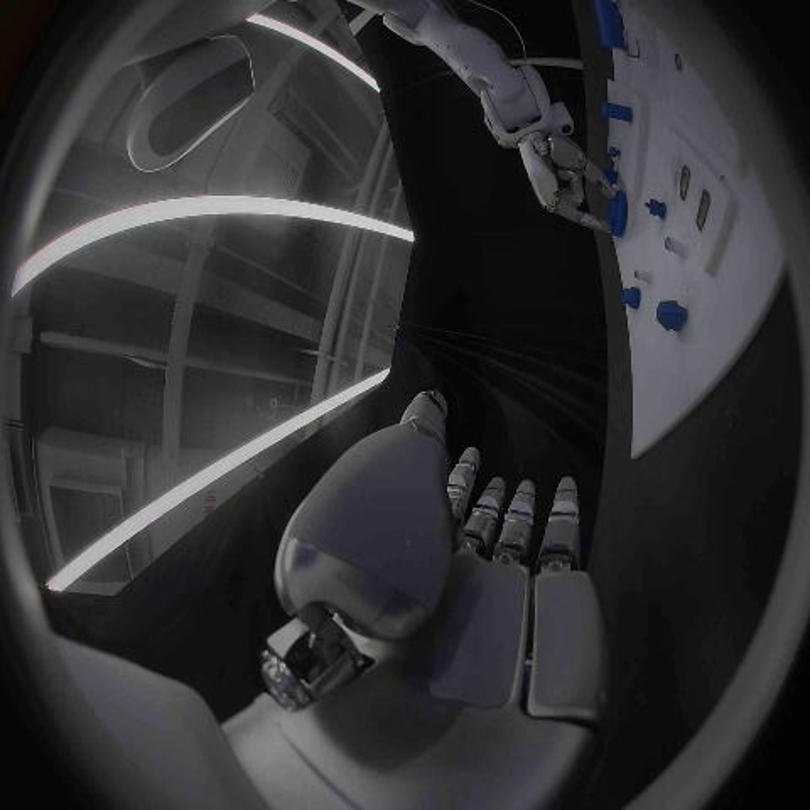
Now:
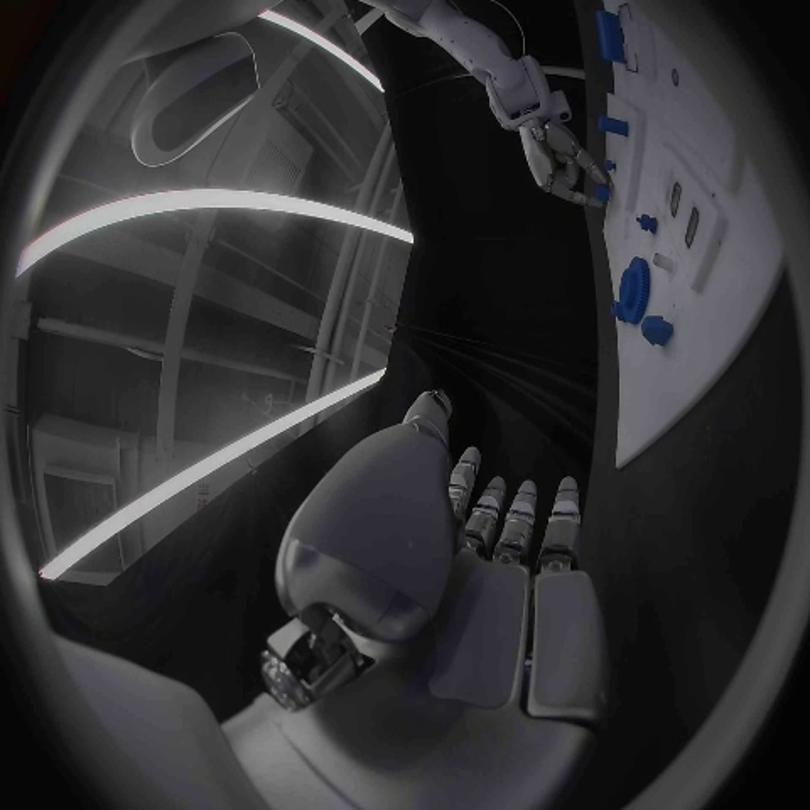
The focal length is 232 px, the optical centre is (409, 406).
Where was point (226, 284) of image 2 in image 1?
[228, 290]
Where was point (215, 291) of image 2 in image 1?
[217, 297]
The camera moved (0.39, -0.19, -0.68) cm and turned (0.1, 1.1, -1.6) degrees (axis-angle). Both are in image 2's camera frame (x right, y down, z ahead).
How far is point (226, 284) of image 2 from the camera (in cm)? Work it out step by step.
Same point in image 1: (228, 290)
Lens distortion: too large to triangulate
Depth by eye ≈ 145.4 cm
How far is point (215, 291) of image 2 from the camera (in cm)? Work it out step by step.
Same point in image 1: (217, 297)
Lens distortion: too large to triangulate
Depth by eye ≈ 138.4 cm
